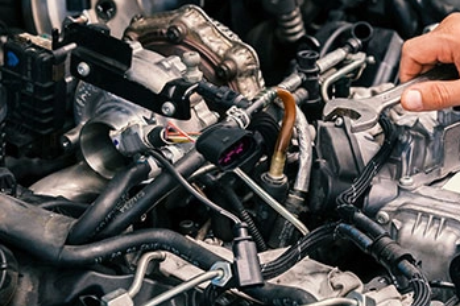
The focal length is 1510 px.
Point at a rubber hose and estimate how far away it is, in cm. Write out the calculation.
Position in the image: (153, 194)
Edge pixels: (103, 236), (201, 154)
Size in pixels = √((201 - 103)² + (236 - 154)²) = 128 px
Real size ≈ 13.1 cm
Distance = focal length × real size / size in pixels = 1510 × 13.1 / 128 = 154.5 cm
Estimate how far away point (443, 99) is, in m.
1.672
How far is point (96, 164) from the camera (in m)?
1.746
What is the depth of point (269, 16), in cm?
212.0
